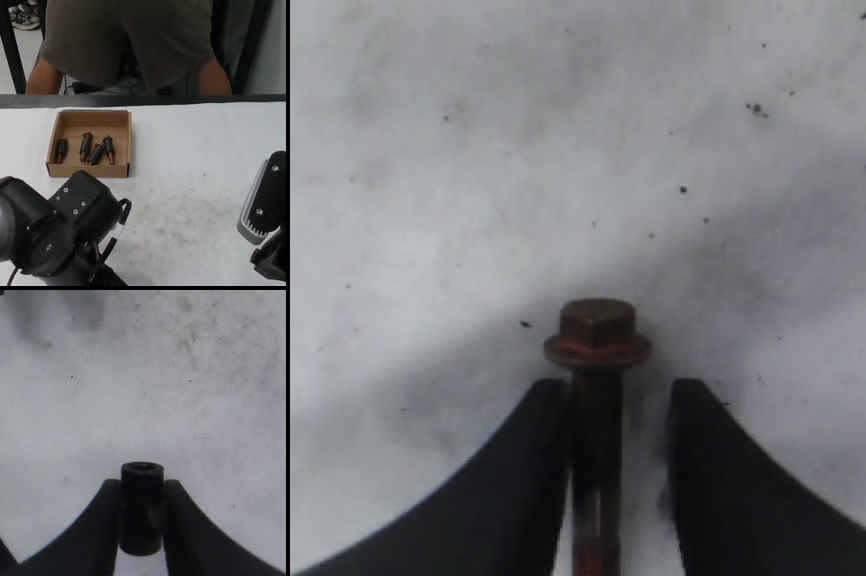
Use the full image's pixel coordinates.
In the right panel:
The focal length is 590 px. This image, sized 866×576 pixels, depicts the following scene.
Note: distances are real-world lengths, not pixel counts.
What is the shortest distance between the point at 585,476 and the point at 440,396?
32 millimetres

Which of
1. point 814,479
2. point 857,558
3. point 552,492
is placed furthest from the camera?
point 814,479

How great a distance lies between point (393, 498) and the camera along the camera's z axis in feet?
0.393

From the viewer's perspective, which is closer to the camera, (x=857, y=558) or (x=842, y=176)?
(x=857, y=558)

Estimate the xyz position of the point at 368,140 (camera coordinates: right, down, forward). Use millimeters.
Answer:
(-38, -27, 108)

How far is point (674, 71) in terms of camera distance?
0.108 m

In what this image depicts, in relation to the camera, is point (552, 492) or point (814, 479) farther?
point (814, 479)

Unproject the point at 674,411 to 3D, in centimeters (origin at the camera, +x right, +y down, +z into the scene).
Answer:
(1.7, 2.2, 10.7)

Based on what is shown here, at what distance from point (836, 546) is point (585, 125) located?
78 millimetres

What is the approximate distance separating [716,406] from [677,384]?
11mm

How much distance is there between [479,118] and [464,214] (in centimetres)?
1.8

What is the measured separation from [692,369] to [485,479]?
0.169 ft

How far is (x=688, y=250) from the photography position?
11.4 centimetres

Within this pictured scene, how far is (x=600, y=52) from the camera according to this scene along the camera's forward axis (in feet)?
0.352

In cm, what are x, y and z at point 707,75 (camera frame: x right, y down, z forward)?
(2.4, -4.0, 10.9)

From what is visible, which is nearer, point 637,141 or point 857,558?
point 857,558

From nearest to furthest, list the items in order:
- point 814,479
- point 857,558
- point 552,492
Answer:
1. point 857,558
2. point 552,492
3. point 814,479

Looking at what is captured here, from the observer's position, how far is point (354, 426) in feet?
0.384

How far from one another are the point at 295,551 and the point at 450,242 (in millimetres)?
67

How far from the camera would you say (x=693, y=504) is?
93 millimetres

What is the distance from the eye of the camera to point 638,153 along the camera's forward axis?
111mm

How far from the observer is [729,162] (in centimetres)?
11.1

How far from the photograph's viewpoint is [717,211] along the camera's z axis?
11.3cm
